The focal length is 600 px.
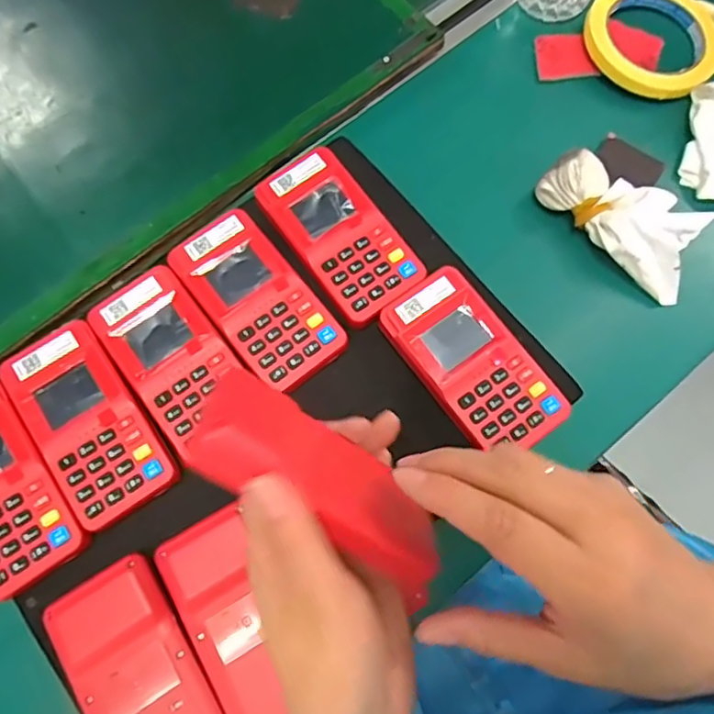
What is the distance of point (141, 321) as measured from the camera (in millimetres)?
376

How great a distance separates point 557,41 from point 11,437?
47.7 centimetres

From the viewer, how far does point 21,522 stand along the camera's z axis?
0.346 meters

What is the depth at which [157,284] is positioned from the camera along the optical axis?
1.261 ft

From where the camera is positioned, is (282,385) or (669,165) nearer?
(282,385)

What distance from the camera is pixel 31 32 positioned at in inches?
18.75

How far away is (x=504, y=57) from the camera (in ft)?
1.546

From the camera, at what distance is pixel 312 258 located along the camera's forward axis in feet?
1.283

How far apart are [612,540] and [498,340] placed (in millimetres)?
165

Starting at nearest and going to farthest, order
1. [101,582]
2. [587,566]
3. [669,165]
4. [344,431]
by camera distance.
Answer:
1. [587,566]
2. [344,431]
3. [101,582]
4. [669,165]

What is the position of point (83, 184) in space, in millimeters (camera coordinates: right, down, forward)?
(-198, -125, 432)

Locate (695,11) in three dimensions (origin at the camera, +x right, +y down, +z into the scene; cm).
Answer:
(26.2, -26.8, 46.3)

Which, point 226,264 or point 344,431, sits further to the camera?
point 226,264

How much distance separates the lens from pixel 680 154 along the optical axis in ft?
1.429

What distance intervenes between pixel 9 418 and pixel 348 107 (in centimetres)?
31.5

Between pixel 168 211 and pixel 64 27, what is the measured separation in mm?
200

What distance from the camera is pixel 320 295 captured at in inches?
15.41

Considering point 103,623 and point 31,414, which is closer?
point 103,623

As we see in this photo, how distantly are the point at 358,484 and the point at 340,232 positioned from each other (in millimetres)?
188

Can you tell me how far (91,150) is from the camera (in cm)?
44.1

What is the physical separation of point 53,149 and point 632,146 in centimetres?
42.9

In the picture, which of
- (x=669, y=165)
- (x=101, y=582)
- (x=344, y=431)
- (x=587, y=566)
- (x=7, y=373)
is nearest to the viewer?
(x=587, y=566)

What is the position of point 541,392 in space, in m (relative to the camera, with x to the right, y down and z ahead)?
(0.112, 0.021, 0.363)
